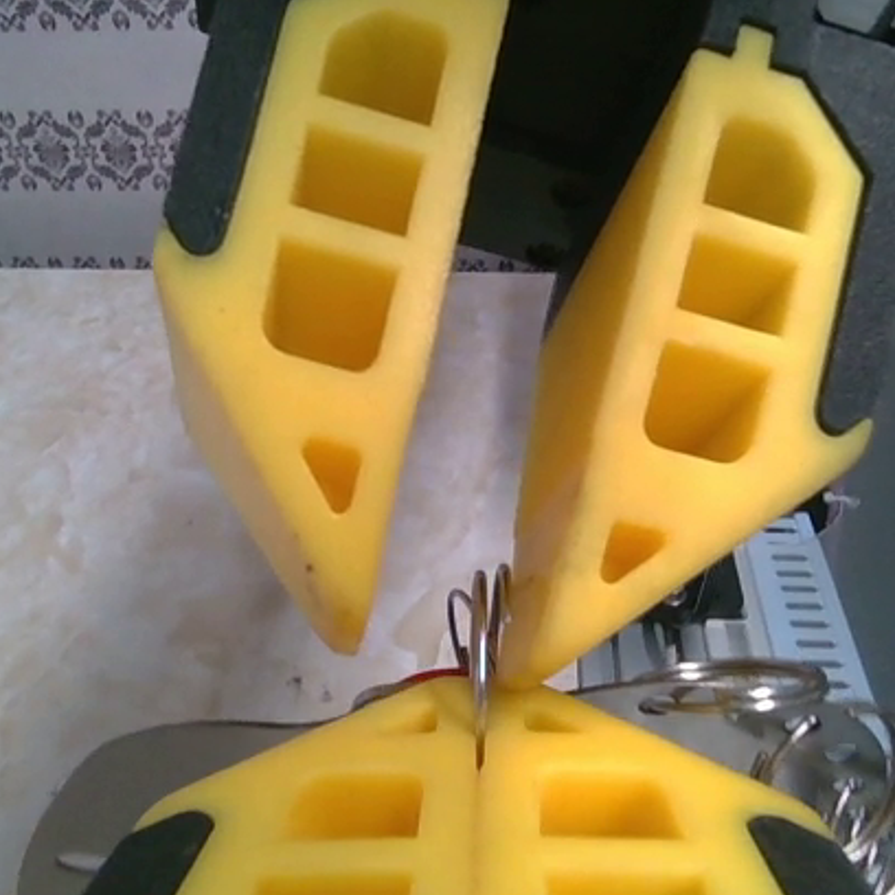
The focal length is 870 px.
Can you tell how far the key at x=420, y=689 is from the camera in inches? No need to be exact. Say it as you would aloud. Three inches
